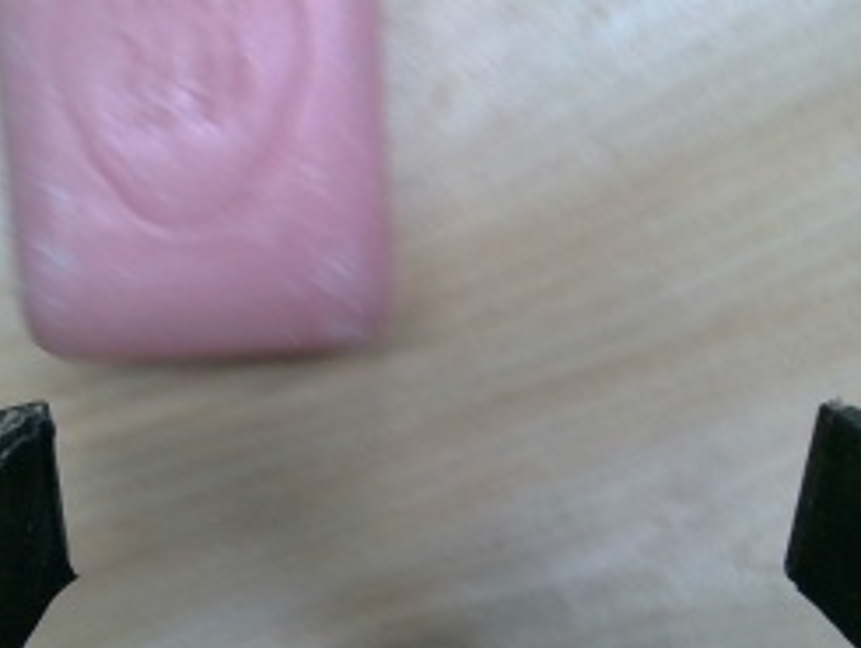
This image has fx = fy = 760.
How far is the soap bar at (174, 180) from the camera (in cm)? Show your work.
Physical size ≈ 5.2 cm
Edges: (8, 180), (386, 180)
Size in the image = 386 − 8 = 378 px
Distance = focal length × physical size / size in the image = 760 × 5.2 / 378 = 10.5 cm
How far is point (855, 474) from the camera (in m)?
0.080
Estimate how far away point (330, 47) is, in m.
0.100
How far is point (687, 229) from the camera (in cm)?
13.0
